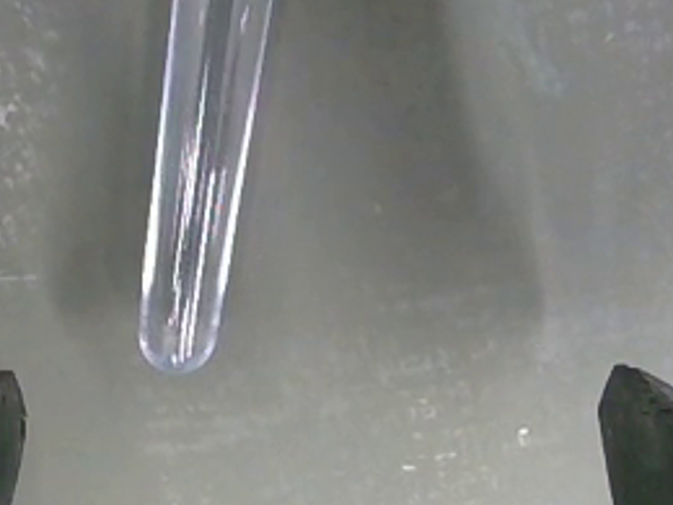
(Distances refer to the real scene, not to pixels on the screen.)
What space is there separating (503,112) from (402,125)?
1.5cm

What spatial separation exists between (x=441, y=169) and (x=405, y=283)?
0.021 meters

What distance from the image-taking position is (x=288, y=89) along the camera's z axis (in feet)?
0.476

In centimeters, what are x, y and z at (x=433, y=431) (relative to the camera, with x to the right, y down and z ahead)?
(1.7, 3.1, 17.9)

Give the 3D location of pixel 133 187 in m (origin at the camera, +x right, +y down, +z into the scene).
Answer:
(-0.031, -0.010, 0.152)

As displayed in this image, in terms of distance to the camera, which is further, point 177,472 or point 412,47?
point 177,472

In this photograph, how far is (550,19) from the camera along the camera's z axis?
0.464ft

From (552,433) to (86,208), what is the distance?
9.0 cm

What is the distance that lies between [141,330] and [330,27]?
59 mm

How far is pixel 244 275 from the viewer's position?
16.1 cm

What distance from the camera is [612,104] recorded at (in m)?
0.148

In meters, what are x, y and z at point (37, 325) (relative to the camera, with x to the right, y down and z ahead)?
(-0.049, 0.012, 0.164)

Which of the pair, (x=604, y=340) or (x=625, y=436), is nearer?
(x=625, y=436)

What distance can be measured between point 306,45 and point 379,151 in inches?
0.77

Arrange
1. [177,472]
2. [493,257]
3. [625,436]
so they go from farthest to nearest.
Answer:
[177,472], [493,257], [625,436]

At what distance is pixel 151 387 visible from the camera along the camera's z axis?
172mm

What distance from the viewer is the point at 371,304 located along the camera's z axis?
164 mm

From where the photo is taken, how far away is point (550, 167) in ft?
0.502

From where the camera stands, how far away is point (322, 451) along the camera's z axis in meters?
0.180

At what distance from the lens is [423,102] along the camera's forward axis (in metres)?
0.147

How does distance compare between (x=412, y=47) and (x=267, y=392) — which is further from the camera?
(x=267, y=392)

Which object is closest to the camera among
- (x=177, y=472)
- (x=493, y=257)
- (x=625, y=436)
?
(x=625, y=436)
